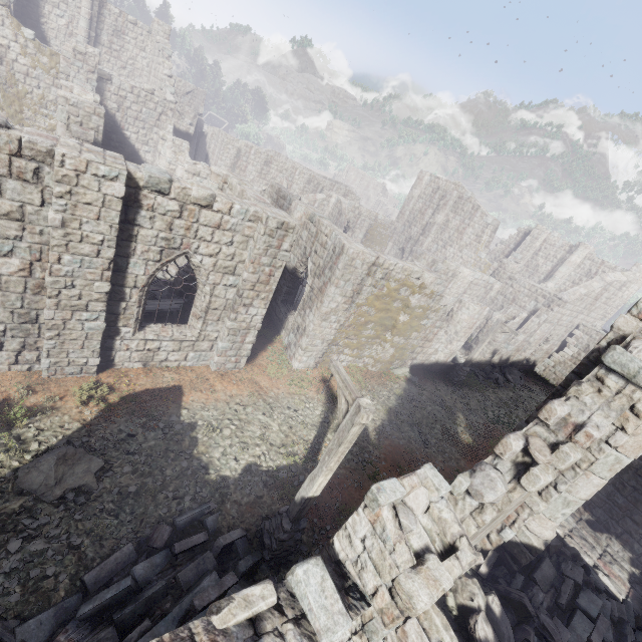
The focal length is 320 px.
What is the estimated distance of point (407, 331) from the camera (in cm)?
1667

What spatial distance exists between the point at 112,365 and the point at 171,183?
6287 mm

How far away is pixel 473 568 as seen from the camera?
734 centimetres

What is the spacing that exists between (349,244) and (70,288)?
8.98 meters

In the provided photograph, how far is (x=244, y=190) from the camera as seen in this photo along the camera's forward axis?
11.9 meters

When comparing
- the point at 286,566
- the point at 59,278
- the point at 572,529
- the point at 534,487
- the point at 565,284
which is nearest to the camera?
the point at 534,487

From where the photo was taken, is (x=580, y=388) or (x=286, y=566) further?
(x=286, y=566)

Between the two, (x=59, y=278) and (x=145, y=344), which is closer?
(x=59, y=278)

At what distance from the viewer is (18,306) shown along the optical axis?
829 centimetres

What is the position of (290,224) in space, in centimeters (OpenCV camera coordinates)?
(-99, -313, 1038)

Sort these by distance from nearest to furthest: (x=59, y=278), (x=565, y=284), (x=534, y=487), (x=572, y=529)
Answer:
(x=534, y=487)
(x=59, y=278)
(x=572, y=529)
(x=565, y=284)

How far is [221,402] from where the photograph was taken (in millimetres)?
11211

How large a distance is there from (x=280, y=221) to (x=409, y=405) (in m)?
10.9

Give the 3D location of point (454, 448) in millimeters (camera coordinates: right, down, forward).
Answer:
(5903, 5637, 14148)

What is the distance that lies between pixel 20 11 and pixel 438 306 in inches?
1409

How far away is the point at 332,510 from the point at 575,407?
6.74 meters

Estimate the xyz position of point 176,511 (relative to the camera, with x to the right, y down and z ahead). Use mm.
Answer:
(-3450, 4525, 7641)

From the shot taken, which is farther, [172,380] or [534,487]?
[172,380]

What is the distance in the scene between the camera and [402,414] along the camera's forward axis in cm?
1488

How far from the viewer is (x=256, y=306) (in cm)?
1166

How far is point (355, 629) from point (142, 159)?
1151 inches

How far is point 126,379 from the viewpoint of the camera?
10.5m

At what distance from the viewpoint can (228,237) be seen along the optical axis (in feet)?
32.8
